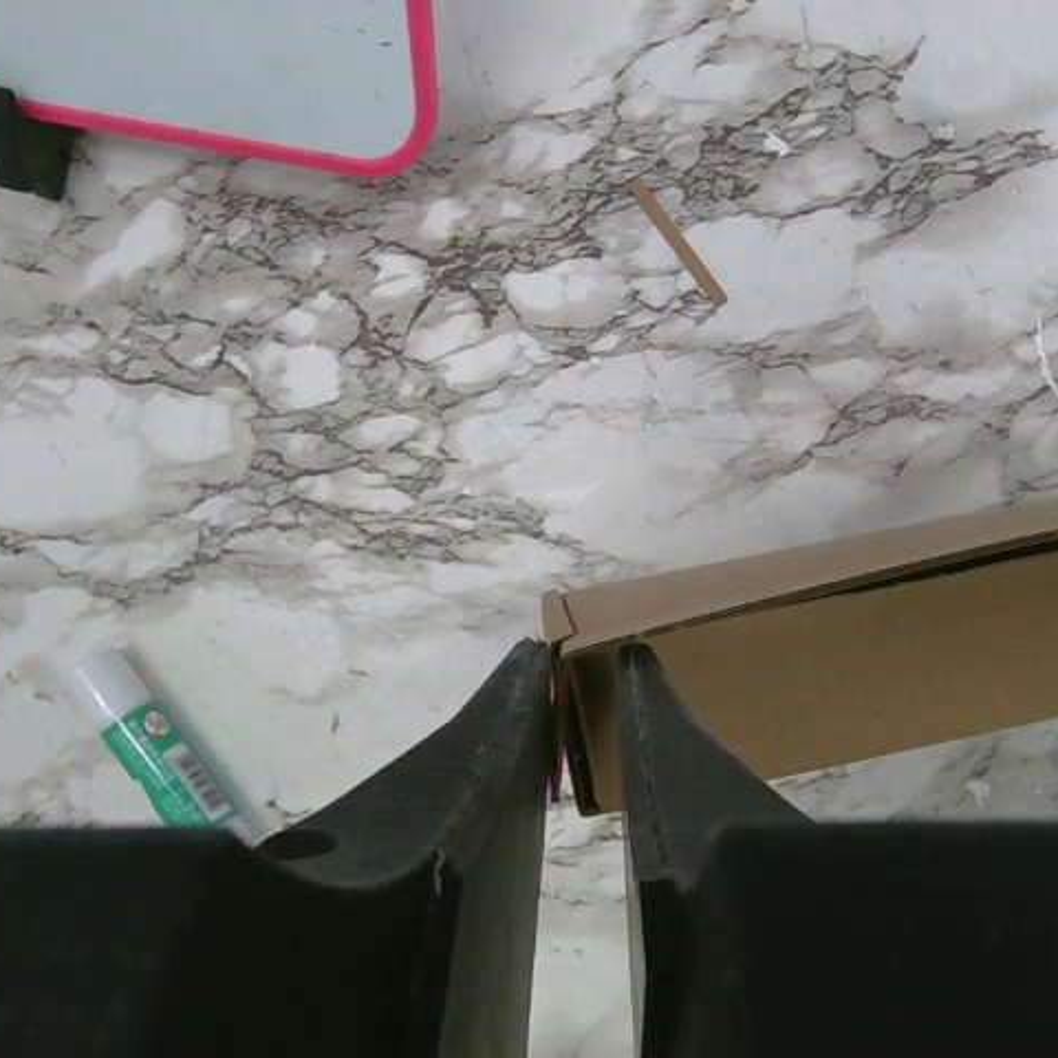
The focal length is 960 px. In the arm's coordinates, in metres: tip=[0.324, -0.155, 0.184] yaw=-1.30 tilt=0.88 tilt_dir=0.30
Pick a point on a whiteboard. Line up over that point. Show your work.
Whiteboard: pixel (294, 82)
Where the gripper would land: (619, 600)
Gap right in the picture: about -0.090 m
Gap up in the picture: about 0.150 m
Picture right, in the arm's axes = (cos(yaw), sin(yaw)) = (cos(-1.30), sin(-1.30)) = (0.267, -0.964)
Picture up, in the arm's axes = (-sin(yaw), cos(yaw)) = (0.964, 0.267)
Move = gap right * picture right + gap up * picture up = -0.090 * (0.267, -0.964) + 0.150 * (0.964, 0.267) = (0.121, 0.127) m
Goal = tip + move = (0.324, -0.155) + (0.121, 0.127) = (0.445, -0.028) m
Length of the move = sqrt(0.121^2 + 0.127^2) = 0.175 m
Lined up already (within 0.02 m)? 0.175 >= 0.02, so no
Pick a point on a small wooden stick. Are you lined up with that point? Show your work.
Small wooden stick: pixel (638, 186)
Where the gripper would land: (619, 600)
Gap right in the picture: about 0.007 m
Gap up in the picture: about 0.136 m
Picture right, in the arm's axes = (cos(yaw), sin(yaw)) = (cos(-1.30), sin(-1.30)) = (0.267, -0.964)
Picture up, in the arm's axes = (-sin(yaw), cos(yaw)) = (0.964, 0.267)
Move = gap right * picture right + gap up * picture up = 0.007 * (0.267, -0.964) + 0.136 * (0.964, 0.267) = (0.133, 0.030) m
Goal = tip + move = (0.324, -0.155) + (0.133, 0.030) = (0.457, -0.125) m
Length of the move = sqrt(0.133^2 + 0.030^2) = 0.136 m
Lined up (within 0.02 m)? 0.136 >= 0.02, so no
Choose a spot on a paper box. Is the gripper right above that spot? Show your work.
Paper box: pixel (871, 644)
Where the gripper would land: (619, 600)
Gap right in the picture: about 0.048 m
Gap up in the picture: about 0.001 m
Picture right, in the arm's axes = (cos(yaw), sin(yaw)) = (cos(-1.30), sin(-1.30)) = (0.267, -0.964)
Picture up, in the arm's axes = (-sin(yaw), cos(yaw)) = (0.964, 0.267)
Move = gap right * picture right + gap up * picture up = 0.048 * (0.267, -0.964) + 0.001 * (0.964, 0.267) = (0.014, -0.046) m
Goal = tip + move = (0.324, -0.155) + (0.014, -0.046) = (0.338, -0.201) m
Length of the move = sqrt(0.014^2 + (-0.046)^2) = 0.048 m
Lined up (within 0.02 m)? 0.048 >= 0.02, so no
